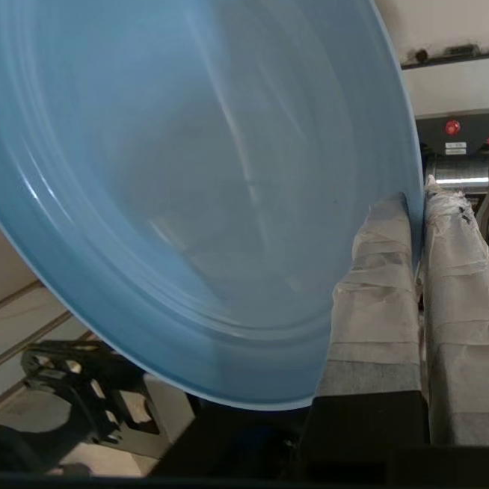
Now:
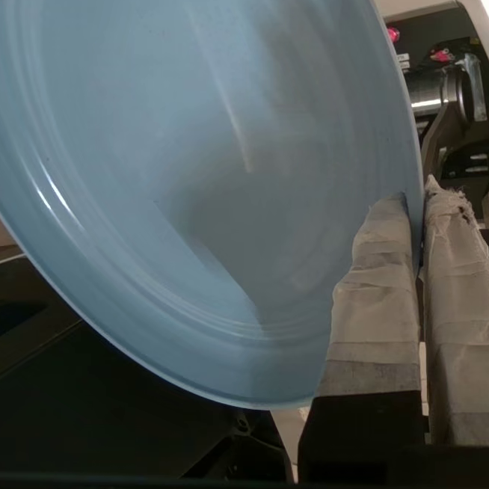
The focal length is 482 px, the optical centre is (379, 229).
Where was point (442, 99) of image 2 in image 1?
out of view
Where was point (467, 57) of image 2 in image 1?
out of view
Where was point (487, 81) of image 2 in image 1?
out of view
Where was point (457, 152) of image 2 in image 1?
out of view
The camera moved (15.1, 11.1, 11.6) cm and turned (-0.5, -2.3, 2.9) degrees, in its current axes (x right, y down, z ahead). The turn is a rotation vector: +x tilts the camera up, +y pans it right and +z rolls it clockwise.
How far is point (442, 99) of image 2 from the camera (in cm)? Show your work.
Same point in image 1: out of view, so can't triangulate
Estimated depth ≈ 87.8 cm
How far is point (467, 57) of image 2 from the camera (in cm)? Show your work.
Same point in image 1: out of view, so can't triangulate
Estimated depth ≈ 91.3 cm
